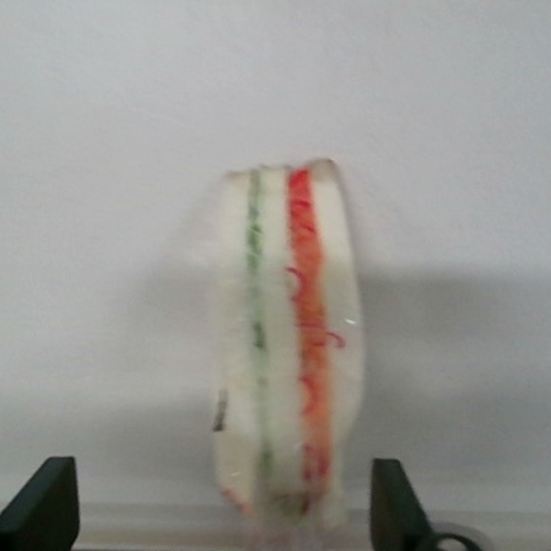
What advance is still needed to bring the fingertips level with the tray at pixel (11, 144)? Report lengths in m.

The gripper's remaining advance to be level with the tray at pixel (11, 144) is 0.105 metres.

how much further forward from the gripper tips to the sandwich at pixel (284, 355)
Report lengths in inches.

The axial distance from the jaws to the sandwich at pixel (284, 355) is 2.9 inches.

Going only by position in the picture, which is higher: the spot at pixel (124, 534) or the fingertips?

The fingertips are higher in the picture.

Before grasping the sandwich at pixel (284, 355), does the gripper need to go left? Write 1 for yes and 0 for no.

0

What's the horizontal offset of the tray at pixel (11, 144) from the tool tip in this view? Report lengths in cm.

The lateral move that lines the hand up with the tray at pixel (11, 144) is 9.9 centimetres to the left.

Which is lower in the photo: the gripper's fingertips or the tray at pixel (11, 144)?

The gripper's fingertips are lower in the photo.

